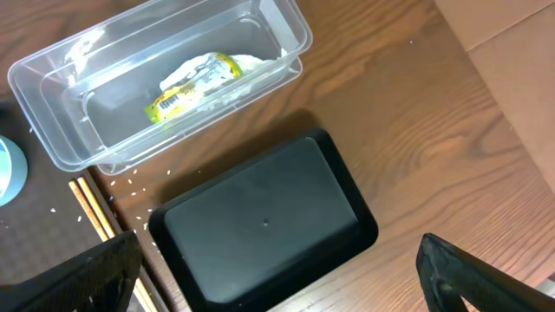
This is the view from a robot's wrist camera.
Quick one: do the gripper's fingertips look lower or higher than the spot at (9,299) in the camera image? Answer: In the camera image, the gripper's fingertips appear higher than the spot at (9,299).
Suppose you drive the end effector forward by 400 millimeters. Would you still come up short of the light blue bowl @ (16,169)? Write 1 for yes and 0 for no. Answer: 0
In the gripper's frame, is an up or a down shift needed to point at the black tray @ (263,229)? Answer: In the tool frame, the vertical direction toward the black tray @ (263,229) is down.
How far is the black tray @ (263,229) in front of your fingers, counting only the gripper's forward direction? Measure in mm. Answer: The forward offset of the black tray @ (263,229) from the gripper's fingertips along the gripper's pointing direction is 253 millimeters.
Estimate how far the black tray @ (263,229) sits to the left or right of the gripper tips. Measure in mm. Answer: Compared with the fingertips, the black tray @ (263,229) sits off to the side by 19 millimeters to the left.
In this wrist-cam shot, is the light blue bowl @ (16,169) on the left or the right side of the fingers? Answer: Aligning the TCP with the light blue bowl @ (16,169) requires a shift to the left.
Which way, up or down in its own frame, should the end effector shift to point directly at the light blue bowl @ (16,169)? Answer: In the tool frame, pointing straight at the light blue bowl @ (16,169) requires the gripper to move down.
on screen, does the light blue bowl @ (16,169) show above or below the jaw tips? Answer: In the image, the light blue bowl @ (16,169) is above the jaw tips.
